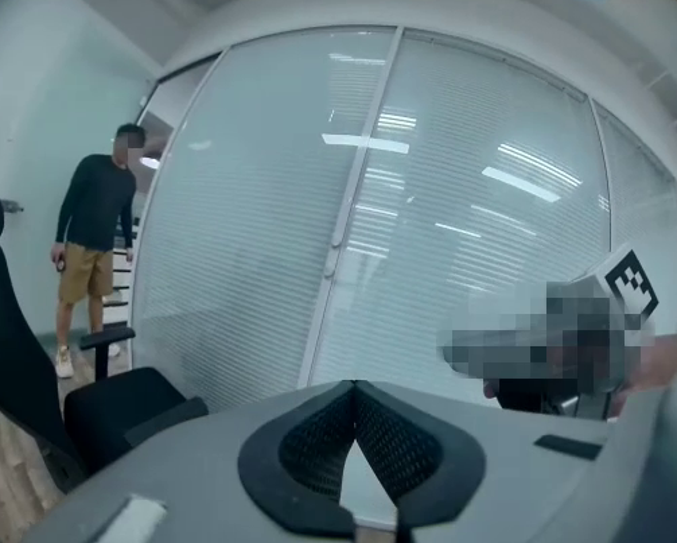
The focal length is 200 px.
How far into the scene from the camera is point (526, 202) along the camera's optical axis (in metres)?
0.55

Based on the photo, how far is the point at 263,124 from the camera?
76.6cm

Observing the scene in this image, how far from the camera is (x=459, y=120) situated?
60.9 centimetres

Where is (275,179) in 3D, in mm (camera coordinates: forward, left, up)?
(733, 243, 352)

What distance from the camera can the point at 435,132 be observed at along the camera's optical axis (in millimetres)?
626

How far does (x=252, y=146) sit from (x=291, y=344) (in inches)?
32.37

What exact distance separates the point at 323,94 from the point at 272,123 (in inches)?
9.77

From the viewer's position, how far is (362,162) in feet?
2.17

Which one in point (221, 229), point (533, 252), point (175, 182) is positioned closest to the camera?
point (533, 252)

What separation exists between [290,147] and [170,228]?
0.69m

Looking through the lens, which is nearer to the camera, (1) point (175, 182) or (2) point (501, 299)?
(2) point (501, 299)

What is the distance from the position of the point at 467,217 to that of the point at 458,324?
13.93 inches

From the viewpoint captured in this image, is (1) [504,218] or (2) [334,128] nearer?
(1) [504,218]

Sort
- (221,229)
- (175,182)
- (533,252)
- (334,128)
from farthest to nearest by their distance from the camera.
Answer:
(175,182), (221,229), (334,128), (533,252)

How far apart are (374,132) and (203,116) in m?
0.94

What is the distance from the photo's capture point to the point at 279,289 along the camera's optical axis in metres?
0.70

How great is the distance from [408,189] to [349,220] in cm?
22.6

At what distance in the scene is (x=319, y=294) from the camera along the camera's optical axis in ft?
2.15

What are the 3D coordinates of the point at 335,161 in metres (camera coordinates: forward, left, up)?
(0.689, 0.012, 0.400)

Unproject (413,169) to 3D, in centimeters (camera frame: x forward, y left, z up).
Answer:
(63.6, -25.5, 35.6)

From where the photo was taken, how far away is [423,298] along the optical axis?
0.61m

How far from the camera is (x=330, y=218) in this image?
26.74 inches

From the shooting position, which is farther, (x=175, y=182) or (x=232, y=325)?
(x=175, y=182)
